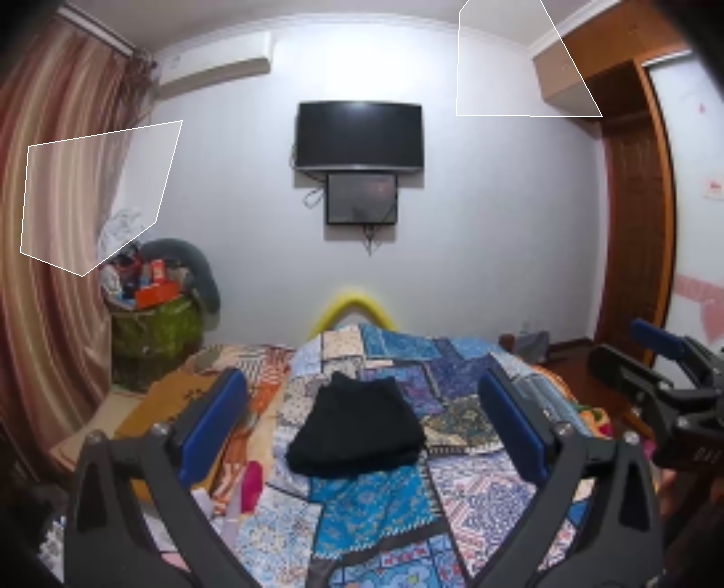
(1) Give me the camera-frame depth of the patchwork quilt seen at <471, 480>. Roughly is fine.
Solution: 0.3 m
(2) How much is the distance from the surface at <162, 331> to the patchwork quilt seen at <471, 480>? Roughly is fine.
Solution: 1.5 m
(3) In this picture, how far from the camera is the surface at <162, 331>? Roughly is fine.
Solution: 1.2 m
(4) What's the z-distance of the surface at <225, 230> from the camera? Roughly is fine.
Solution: 1.5 m
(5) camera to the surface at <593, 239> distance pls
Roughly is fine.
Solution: 1.7 m
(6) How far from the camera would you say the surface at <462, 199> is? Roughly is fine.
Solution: 1.6 m
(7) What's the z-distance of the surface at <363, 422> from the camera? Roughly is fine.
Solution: 0.5 m
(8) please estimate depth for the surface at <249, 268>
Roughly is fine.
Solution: 1.6 m
